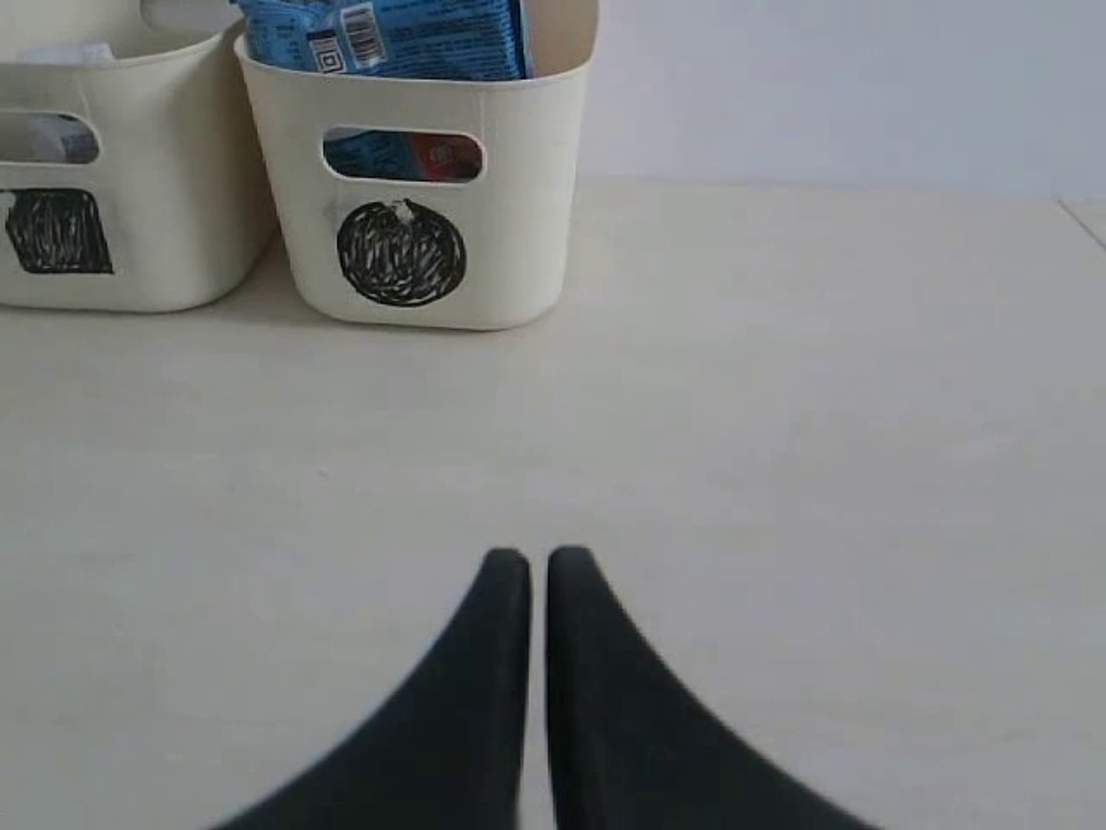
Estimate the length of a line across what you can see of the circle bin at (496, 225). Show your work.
True size ≈ 15.5 cm
Edges: (276, 196), (576, 156)
Size in the image = √((576 − 276)² + (196 − 156)²) = 303 px
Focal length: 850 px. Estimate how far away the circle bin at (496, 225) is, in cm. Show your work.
Distance = focal length × true size ÷ size in the image = 850 × 15.5 ÷ 303 = 43.5 cm
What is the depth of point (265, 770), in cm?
27.2
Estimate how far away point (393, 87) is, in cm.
38.4
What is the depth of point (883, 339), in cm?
48.1
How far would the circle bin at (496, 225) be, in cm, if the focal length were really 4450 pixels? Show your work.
Distance = focal length × true size ÷ size in the image = 4450 × 15.5 ÷ 303 = 227.6 cm
